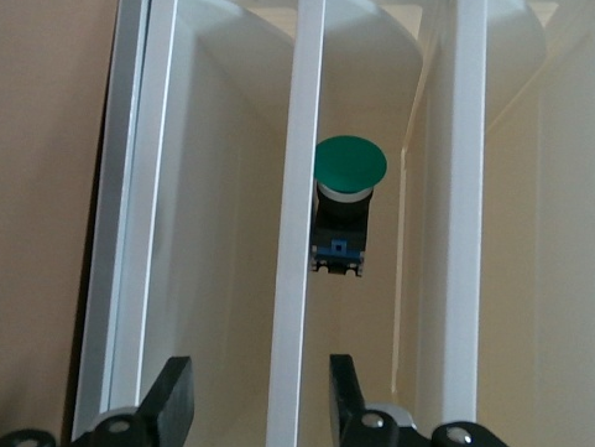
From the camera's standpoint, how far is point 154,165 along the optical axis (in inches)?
8.06

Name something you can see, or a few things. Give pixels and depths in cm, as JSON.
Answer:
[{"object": "green-capped button", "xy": [349, 176], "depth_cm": 23.4}, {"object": "drawer", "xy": [291, 208], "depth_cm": 19.5}]

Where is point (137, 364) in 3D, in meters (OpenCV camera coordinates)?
(-0.066, 0.059, 0.201)

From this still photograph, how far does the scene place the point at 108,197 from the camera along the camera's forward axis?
0.202 metres

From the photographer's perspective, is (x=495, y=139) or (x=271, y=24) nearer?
(x=271, y=24)

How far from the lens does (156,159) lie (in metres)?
0.205

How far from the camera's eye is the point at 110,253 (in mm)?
200

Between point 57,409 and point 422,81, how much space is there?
0.855 ft

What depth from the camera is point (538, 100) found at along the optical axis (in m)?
0.281

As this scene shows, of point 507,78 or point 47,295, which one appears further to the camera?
point 507,78

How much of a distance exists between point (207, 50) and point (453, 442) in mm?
217

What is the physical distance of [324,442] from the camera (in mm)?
246

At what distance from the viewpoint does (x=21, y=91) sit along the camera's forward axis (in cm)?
15.6

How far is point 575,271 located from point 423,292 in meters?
0.077

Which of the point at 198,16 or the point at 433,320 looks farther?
the point at 198,16

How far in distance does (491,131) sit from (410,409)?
0.626ft

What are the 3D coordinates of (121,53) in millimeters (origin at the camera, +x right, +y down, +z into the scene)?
(-77, -75, 206)

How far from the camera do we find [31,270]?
170 mm
